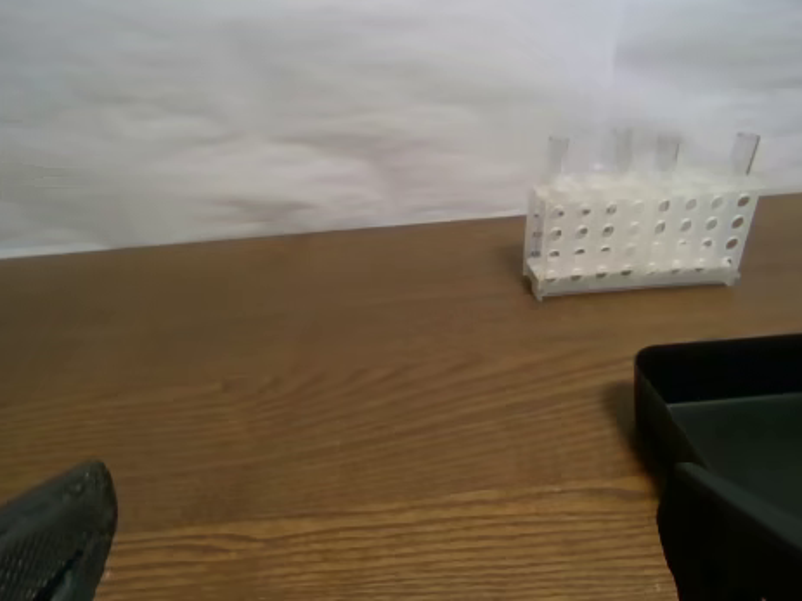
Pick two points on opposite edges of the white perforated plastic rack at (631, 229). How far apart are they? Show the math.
True size ≈ 18.0 cm
Opposite edges: (527, 220), (752, 212)
Size in the image = √((752 - 527)² + (220 - 212)²) = 225 px
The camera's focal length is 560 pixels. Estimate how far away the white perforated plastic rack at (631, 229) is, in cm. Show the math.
Depth = focal length × true size / size in the image = 560 × 18.0 / 225 = 44.8 cm
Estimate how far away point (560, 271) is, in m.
0.46
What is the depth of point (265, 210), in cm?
62.4
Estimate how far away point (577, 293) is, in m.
0.49
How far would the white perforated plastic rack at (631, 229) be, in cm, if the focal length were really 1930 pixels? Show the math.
Depth = focal length × true size / size in the image = 1930 × 18.0 / 225 = 154.4 cm
